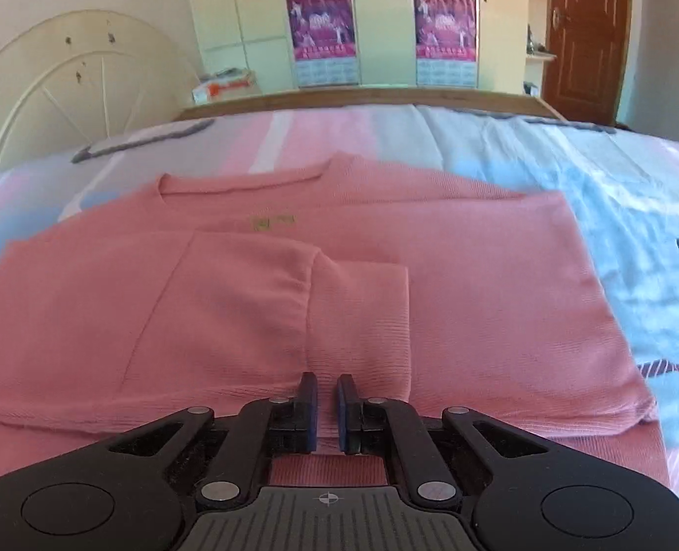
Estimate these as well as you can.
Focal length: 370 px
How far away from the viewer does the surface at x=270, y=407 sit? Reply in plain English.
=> Its depth is about 9.0 cm.
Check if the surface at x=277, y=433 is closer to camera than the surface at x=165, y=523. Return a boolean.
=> False
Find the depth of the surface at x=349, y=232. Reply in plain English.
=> Around 23.9 cm.
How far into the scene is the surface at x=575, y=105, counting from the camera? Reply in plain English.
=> Somewhere near 237.8 cm.
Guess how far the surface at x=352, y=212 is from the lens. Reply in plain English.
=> About 25.4 cm from the camera.
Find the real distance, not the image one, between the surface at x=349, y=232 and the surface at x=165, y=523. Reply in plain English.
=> Approximately 21.0 cm.
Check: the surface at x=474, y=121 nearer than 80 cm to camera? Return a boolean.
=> True
